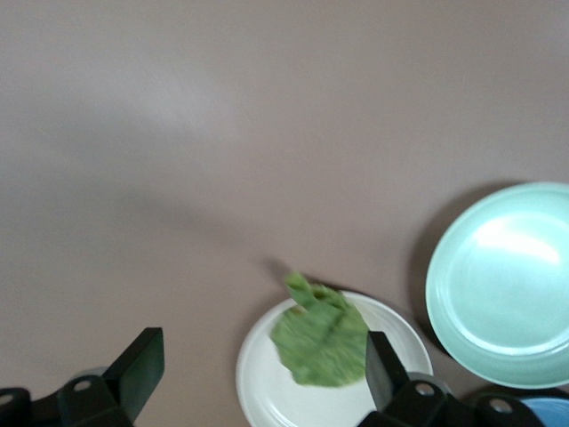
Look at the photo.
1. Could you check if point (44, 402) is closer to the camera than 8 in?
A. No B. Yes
B
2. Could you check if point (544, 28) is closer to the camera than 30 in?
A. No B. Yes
B
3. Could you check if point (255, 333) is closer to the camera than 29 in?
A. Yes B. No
A
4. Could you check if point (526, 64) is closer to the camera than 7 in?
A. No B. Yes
A
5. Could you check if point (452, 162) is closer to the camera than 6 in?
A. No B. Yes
A
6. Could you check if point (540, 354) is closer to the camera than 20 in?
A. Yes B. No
A
